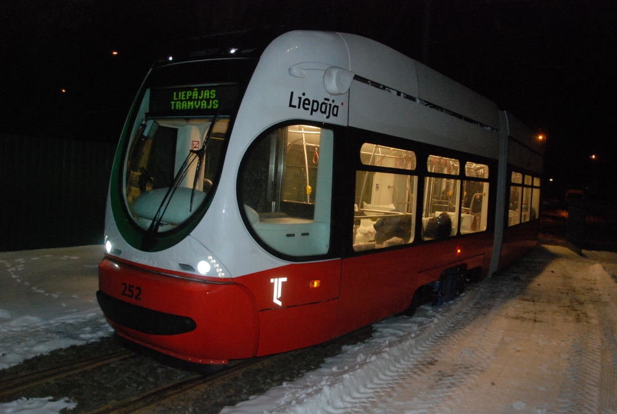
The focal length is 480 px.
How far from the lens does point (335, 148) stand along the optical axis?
4.74m

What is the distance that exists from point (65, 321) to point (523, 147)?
33.1 feet

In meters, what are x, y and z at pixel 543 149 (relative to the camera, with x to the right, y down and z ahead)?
(7.12, -1.74, 14.46)

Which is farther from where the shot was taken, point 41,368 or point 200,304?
point 41,368

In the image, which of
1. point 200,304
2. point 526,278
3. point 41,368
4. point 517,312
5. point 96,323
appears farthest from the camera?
point 526,278

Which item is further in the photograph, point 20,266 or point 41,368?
point 20,266

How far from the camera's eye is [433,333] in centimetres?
639

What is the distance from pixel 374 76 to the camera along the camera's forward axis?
5268 millimetres

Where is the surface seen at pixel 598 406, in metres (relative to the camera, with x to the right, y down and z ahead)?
(2.78, 1.91, 4.58)

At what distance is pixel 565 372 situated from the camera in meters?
5.34

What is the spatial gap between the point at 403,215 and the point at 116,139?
11914 millimetres

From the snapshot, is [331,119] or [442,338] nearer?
[331,119]

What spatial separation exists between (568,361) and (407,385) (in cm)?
232

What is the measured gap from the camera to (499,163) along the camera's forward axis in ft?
30.8

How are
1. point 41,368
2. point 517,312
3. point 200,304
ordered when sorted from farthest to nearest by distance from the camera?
point 517,312 > point 41,368 > point 200,304

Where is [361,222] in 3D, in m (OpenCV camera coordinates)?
(0.58, 0.17, 5.27)

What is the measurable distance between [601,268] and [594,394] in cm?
878

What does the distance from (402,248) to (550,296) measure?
5.07 metres

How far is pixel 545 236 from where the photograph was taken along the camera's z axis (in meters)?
23.0

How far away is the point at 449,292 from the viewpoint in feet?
25.4

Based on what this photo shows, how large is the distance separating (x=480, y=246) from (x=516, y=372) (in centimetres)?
339

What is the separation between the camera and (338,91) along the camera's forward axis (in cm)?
462

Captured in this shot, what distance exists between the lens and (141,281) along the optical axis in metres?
4.15
